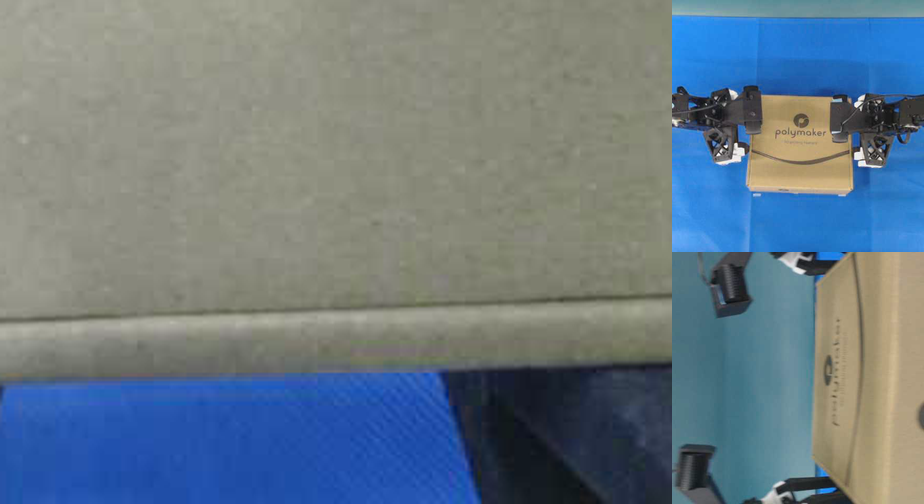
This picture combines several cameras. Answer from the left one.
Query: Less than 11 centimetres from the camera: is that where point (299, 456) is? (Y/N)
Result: N.
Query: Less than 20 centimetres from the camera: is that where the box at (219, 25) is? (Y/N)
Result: Y.
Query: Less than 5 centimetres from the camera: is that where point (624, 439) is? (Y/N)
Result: N.
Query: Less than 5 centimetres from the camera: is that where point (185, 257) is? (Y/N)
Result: N.
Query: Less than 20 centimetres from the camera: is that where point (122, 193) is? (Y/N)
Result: Y.
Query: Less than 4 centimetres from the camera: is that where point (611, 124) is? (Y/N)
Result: N.
